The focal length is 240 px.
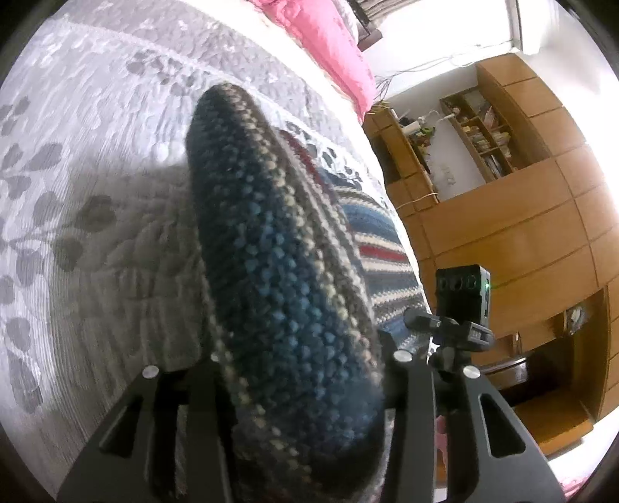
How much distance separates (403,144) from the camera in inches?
71.15

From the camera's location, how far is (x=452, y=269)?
28.4 cm

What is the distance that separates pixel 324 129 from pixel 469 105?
261.7cm

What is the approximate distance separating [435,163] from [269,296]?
8.632 ft

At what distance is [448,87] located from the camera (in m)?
1.749

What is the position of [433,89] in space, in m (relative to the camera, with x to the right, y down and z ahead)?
(1.292, -1.722, 1.788)

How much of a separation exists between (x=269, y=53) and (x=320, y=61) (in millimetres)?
529

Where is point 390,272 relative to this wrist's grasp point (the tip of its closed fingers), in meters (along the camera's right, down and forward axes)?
(0.067, -0.019, 0.060)

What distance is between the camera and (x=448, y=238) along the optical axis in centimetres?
153.3

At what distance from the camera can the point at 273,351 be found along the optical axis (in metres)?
0.060

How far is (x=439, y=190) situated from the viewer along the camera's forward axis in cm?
204.0

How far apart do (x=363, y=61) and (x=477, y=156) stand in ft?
5.843

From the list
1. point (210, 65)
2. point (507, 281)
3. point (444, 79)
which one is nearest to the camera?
point (210, 65)

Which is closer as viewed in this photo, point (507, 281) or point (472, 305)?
point (472, 305)

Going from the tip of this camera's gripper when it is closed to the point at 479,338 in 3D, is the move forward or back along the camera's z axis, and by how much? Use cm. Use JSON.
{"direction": "forward", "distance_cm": 6.3}

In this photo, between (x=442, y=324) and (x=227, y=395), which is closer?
(x=227, y=395)

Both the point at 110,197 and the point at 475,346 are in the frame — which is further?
the point at 475,346

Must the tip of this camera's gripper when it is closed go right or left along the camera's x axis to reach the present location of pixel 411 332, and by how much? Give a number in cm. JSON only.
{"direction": "right", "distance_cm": 9.4}

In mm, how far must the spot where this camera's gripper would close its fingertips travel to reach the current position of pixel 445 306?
245

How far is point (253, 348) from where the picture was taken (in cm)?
6.2

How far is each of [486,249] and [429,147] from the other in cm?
138.9

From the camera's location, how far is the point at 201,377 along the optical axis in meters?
0.069

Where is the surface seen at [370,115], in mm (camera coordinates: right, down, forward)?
(580, -1339, 1969)

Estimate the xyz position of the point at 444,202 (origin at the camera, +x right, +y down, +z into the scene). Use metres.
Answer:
(1.023, -0.392, 1.573)

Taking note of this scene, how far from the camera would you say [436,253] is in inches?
62.12

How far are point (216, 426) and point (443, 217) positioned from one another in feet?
6.108

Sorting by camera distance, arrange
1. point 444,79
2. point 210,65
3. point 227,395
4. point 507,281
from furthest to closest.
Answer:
point 444,79
point 507,281
point 210,65
point 227,395
